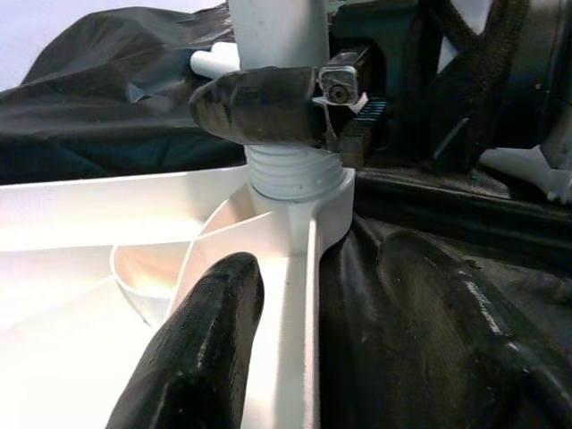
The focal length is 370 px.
Does pixel (168,150) appear closer to the camera than pixel (299,56) in this picture?
=> no
Which has the lower depth value, pixel (250,46) or pixel (458,218)?
=> pixel (250,46)
Is pixel (543,307) farther from the camera than pixel (312,391)?
=> yes
Q: distance between pixel (299,56) and pixel (168,150)? No need to be exact.
=> 13 centimetres
